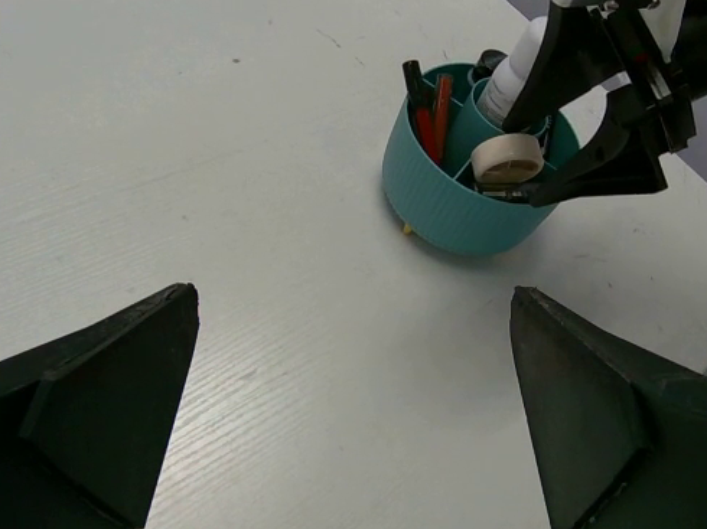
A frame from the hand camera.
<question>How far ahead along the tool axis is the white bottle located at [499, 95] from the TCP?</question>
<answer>Looking down the gripper's axis, the fingertips are behind the white bottle located at [499, 95] by 24.3 cm.</answer>
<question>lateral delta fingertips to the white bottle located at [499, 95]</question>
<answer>The left/right gap between the gripper fingers and the white bottle located at [499, 95] measures 9.3 cm right.</answer>
